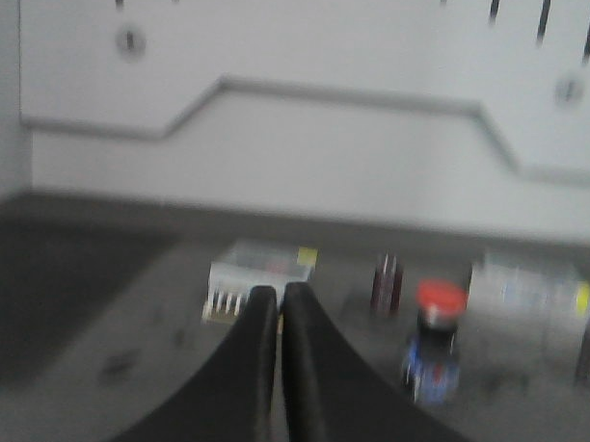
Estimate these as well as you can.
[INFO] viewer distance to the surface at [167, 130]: 0.93 metres
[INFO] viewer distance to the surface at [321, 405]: 0.07 metres
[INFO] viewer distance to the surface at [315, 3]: 0.87 metres
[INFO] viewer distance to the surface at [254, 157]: 0.96 metres
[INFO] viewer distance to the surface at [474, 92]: 0.93 metres
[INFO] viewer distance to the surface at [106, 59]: 0.88 metres
